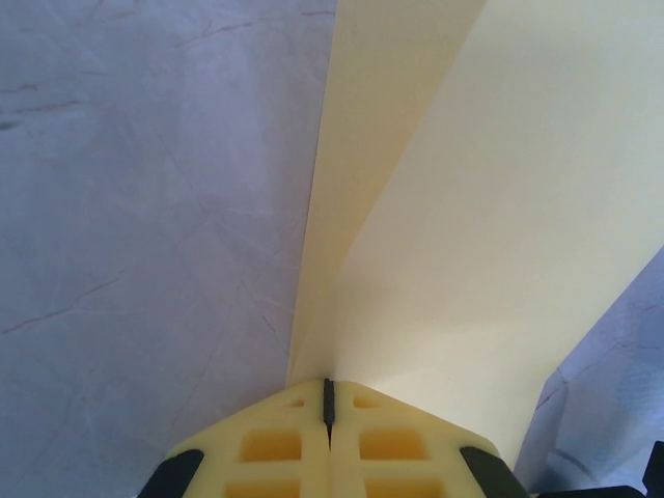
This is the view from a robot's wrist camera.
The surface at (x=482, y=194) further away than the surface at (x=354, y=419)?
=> yes
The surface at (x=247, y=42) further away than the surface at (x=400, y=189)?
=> no
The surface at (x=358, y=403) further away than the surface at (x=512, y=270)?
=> no
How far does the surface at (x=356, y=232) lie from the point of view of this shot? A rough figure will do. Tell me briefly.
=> Roughly 8 centimetres from the viewpoint.
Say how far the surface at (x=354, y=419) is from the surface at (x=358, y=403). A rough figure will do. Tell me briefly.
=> It comes to 1 centimetre.
